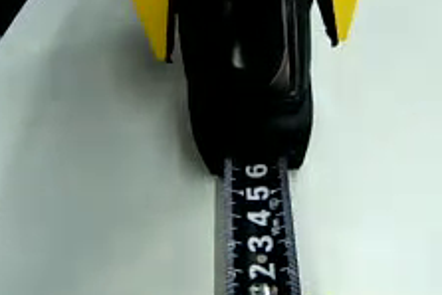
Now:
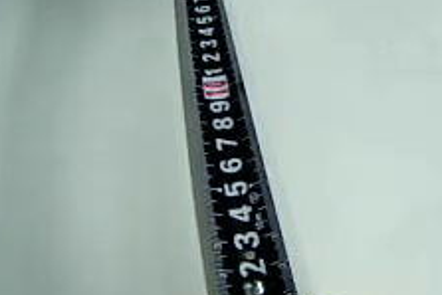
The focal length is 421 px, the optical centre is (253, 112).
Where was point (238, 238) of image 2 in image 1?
moved
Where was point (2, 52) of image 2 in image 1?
out of view
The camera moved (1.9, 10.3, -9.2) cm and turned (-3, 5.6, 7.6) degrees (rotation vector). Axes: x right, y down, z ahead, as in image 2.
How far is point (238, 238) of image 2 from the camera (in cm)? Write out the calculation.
Same point in image 1: it moved, so can't triangulate
Depth by eye ~ 13.5 cm
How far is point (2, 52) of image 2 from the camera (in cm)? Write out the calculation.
Same point in image 1: out of view, so can't triangulate
Depth by eye ~ 22.9 cm
